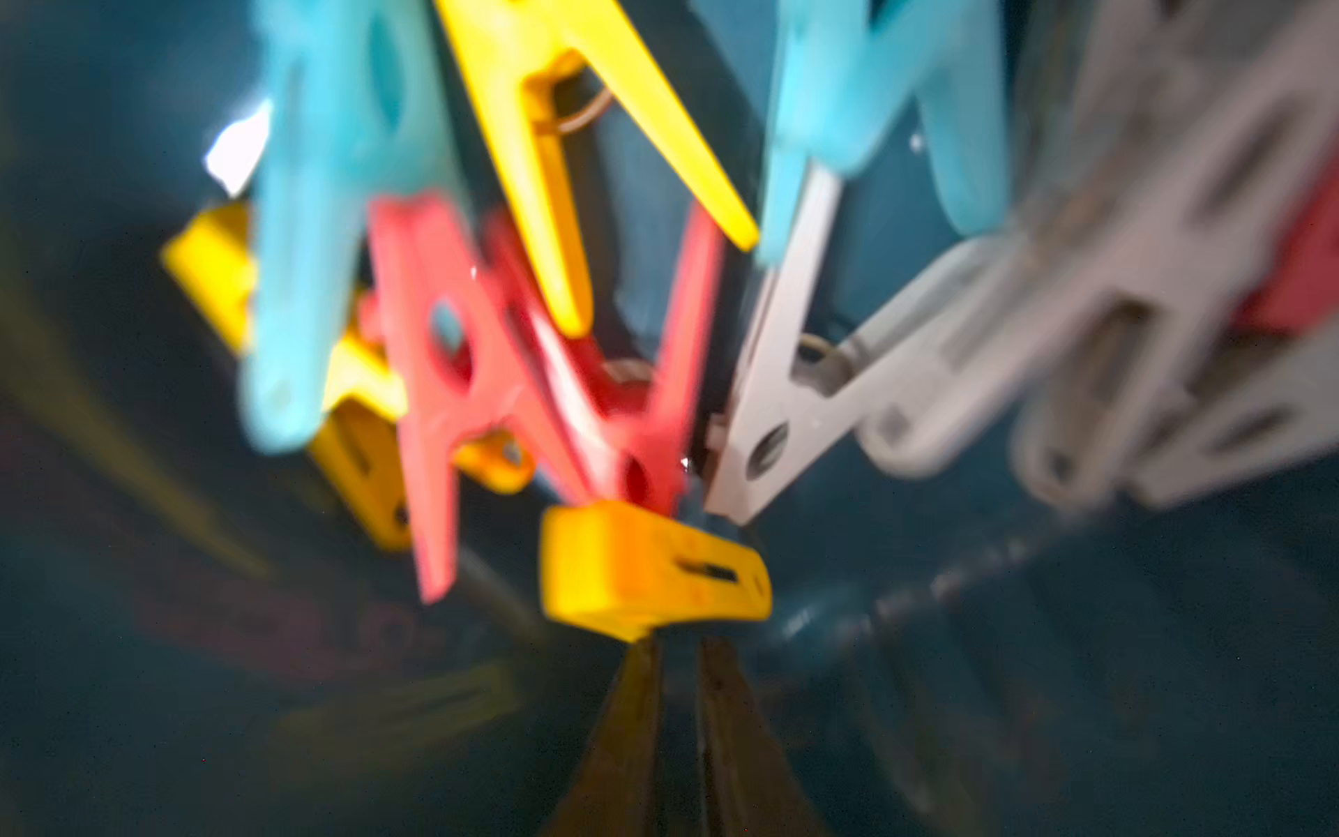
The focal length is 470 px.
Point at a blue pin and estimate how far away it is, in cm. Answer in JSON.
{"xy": [853, 65], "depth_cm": 5.8}
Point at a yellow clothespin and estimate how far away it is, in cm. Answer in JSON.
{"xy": [523, 44], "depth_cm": 5.7}
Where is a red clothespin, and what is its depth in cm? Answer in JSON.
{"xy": [476, 388], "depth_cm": 7.0}
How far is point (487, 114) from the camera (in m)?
0.061
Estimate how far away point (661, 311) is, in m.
0.080
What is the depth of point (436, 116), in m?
0.061
